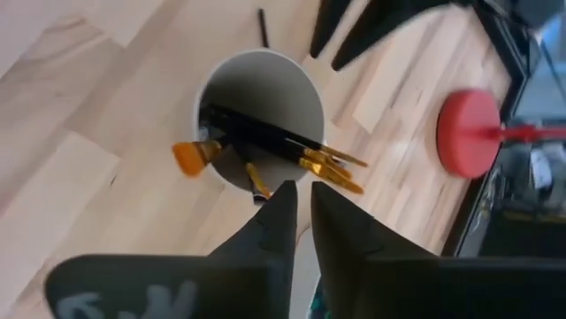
In the left-right direction, how far is the thin brush located at x=268, y=128 from the fingers? [inches] Answer: 0.7 inches to the left or so.
How far ahead along the tool axis is the thin brush located at x=268, y=128 from the TCP? [inches] Answer: 3.8 inches forward.
Compute the up-down displacement of the thin brush located at x=268, y=128 from the gripper's pointing axis in the gripper frame. [inches] Answer: Looks like 0.3 inches up.
